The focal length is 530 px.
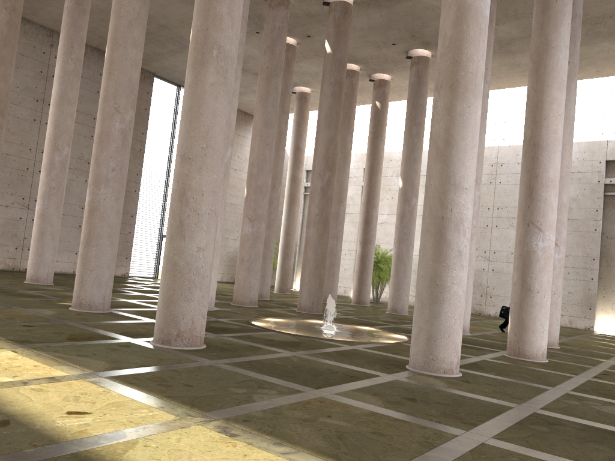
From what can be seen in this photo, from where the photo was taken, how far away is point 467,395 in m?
7.03

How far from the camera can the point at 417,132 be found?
21.0 metres

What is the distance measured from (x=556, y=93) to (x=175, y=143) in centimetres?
2130

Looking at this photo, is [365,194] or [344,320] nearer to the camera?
[344,320]

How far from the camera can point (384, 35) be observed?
796 inches

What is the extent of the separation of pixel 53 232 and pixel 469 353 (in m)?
13.5

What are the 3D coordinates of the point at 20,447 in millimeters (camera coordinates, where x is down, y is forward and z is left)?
(1517, 3721, 2008)

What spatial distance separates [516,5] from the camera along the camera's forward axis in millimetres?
17127

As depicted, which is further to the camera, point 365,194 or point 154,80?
point 154,80

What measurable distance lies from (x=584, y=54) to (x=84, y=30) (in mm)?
18097

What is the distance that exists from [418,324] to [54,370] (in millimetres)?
5265

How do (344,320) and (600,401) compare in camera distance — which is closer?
(600,401)

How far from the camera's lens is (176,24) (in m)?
21.3

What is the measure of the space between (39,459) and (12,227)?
2139 cm

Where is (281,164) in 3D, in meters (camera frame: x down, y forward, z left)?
(-2.62, 21.24, 1.02)

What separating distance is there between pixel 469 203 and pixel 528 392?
296 cm

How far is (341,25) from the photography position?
1751 centimetres

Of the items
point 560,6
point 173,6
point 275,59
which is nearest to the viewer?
point 560,6

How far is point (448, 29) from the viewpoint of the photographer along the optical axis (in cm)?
879

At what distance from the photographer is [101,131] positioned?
11.8m

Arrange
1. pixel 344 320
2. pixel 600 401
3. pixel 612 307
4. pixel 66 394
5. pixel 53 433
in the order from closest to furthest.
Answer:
1. pixel 53 433
2. pixel 66 394
3. pixel 600 401
4. pixel 344 320
5. pixel 612 307

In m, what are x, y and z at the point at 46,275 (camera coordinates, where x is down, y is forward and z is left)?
(1.45, 17.27, 8.46)

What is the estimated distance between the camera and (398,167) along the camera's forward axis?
95.1ft
